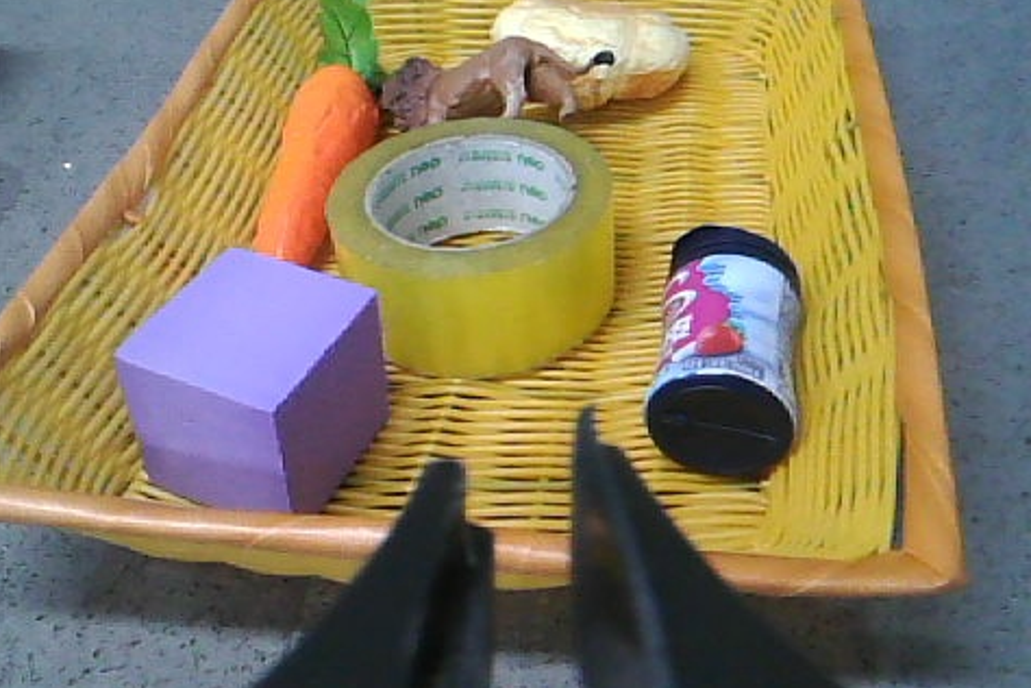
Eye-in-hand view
Q1. Reading the image line by line, starting at the top like a page of text, which of the carrot or the purple block near <255, 379> comes later?
A1. the purple block

Q2. If the tape got shoved toward the purple block near <255, 379>, would it move to the right from the camera's view?
A2. no

Q3. If the camera focused exactly on the purple block near <255, 379>, would the carrot be blurred because it lies behind the focus or in front of the focus?
A3. behind the focus

Q4. If a spotlight sweeping sideways lit the purple block near <255, 379> first and then the tape, which way was it moving, right or left?
A4. right

Q5. To lose sight of the carrot as quickly as possible by panning, which way should the camera go, left or right?
A5. right

Q6. In a largest-first ranking, would it be wrong to place the yellow basket near <771, 140> behind the tape?
A6. yes

